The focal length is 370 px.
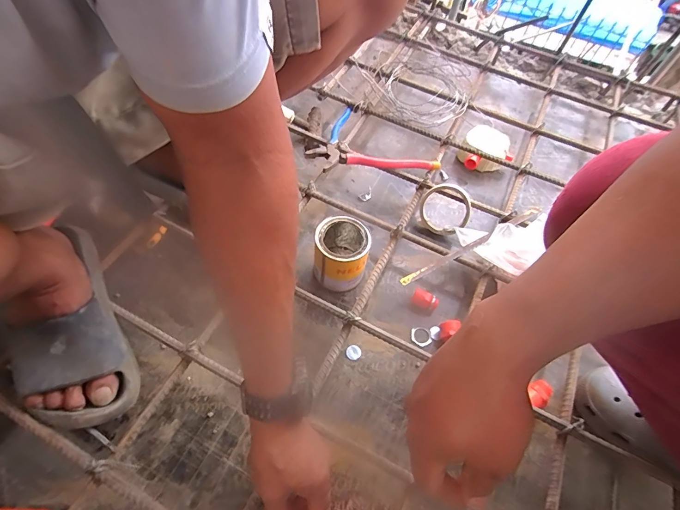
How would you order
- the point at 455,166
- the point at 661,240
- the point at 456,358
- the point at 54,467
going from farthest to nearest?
the point at 455,166 → the point at 54,467 → the point at 456,358 → the point at 661,240

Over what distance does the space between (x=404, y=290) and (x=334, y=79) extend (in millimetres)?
495

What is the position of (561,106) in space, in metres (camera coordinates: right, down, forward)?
(0.600, -0.401, 0.987)

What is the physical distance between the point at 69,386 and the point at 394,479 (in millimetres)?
407

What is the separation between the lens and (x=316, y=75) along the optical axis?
1.315 ft

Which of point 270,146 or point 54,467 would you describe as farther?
point 54,467

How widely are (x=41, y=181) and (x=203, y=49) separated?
0.14 m

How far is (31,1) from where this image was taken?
0.18 meters

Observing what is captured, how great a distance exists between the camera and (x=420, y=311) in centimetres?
60.9

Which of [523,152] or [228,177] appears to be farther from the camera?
[523,152]

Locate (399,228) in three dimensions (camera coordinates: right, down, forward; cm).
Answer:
(9.8, -4.3, 60.3)

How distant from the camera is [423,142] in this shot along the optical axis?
0.83m

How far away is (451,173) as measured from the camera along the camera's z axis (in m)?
0.79

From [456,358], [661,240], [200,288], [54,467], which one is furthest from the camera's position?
[200,288]

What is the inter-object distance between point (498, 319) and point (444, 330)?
13.38 inches

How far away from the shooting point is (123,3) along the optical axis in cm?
17.8

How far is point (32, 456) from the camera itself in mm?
446

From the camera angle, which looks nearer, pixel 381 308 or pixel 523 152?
pixel 381 308

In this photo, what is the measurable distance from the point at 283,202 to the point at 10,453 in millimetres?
485

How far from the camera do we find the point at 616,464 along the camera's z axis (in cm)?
47.7

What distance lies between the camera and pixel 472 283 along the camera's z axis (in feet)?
2.07

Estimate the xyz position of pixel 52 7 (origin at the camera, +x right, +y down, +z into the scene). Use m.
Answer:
(-0.151, -0.130, 0.192)

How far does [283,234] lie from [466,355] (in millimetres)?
163
